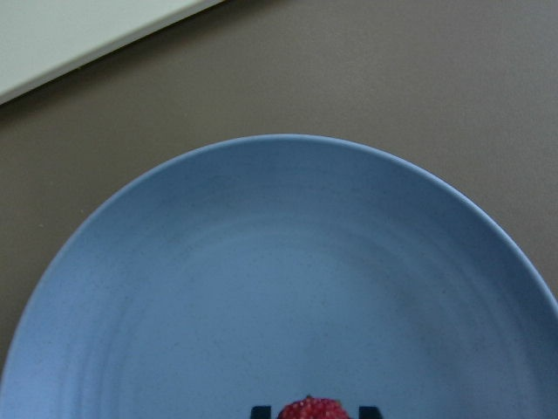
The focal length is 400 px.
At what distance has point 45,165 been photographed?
0.219m

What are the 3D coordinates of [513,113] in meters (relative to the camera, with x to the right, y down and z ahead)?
(0.111, -0.045, 0.191)

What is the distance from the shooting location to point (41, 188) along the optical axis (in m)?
0.216

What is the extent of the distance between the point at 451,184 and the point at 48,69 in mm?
224

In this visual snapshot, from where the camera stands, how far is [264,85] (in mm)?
213

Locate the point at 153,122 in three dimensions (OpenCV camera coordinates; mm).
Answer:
(-68, -46, 216)

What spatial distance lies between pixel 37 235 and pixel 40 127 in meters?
0.062

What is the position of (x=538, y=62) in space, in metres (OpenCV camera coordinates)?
(0.126, -0.071, 0.196)

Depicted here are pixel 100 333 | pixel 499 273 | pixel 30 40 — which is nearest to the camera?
pixel 499 273

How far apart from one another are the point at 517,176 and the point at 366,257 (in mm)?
79

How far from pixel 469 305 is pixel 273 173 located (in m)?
0.100

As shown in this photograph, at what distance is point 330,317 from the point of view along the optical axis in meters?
0.177

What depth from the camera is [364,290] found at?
17.8cm

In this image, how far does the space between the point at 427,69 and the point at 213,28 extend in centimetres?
11.8

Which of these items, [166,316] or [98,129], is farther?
[98,129]

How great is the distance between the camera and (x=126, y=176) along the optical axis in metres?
0.211

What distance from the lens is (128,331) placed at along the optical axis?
18.4 centimetres

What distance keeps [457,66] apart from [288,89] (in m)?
0.085

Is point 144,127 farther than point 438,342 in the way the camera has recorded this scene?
Yes

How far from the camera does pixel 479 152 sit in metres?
0.189

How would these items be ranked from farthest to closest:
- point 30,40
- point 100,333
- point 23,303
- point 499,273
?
1. point 30,40
2. point 23,303
3. point 100,333
4. point 499,273

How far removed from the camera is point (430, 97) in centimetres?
19.9

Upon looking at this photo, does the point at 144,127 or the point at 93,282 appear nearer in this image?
the point at 93,282
